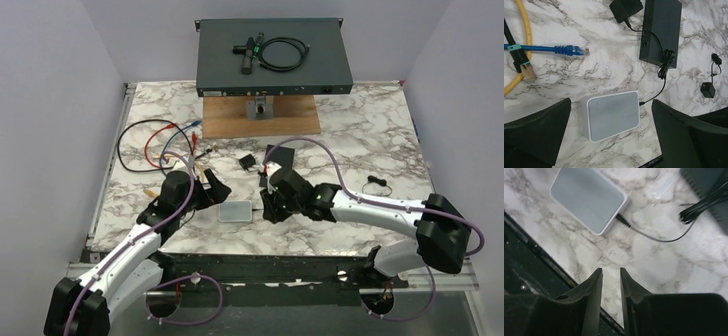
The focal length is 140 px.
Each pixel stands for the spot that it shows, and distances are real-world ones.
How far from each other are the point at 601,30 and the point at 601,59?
0.047 metres

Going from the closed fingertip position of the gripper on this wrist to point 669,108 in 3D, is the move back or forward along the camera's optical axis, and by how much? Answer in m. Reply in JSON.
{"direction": "back", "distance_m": 0.035}

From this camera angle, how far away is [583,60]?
0.212 meters

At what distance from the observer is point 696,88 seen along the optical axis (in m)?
0.436

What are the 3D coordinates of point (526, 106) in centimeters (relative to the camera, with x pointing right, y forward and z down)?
(-11.3, 17.0, 2.6)

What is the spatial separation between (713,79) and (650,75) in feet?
1.182

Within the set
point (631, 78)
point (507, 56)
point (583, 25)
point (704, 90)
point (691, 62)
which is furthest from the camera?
point (704, 90)

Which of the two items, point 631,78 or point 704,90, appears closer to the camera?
point 631,78

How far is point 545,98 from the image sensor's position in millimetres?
183

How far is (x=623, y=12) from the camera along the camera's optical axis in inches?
8.95

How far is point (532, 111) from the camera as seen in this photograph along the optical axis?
0.174 metres

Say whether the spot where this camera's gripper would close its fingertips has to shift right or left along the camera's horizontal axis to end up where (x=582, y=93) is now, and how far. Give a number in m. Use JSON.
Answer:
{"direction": "left", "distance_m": 0.047}

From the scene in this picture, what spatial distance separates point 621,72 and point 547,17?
144 millimetres

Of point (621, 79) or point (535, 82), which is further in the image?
point (621, 79)

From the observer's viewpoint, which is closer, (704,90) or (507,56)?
(507,56)

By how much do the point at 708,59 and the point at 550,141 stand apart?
0.555 metres

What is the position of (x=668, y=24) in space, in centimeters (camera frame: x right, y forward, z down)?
(11.4, 29.7, -13.5)

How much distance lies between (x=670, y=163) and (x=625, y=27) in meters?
0.233

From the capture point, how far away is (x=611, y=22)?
240 millimetres

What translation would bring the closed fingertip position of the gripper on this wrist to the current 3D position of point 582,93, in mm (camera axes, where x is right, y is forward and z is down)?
(-47, 64, -6)

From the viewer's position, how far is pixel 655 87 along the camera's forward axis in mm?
316

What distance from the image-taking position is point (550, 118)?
10.5 centimetres

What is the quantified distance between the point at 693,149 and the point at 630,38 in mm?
235

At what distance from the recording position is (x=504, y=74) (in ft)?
0.514

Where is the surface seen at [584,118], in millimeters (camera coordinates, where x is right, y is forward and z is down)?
(-48, 204, 49)

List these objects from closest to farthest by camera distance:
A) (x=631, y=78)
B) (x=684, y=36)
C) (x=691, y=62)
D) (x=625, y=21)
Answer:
(x=625, y=21)
(x=631, y=78)
(x=684, y=36)
(x=691, y=62)

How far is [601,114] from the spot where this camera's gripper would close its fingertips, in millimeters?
66
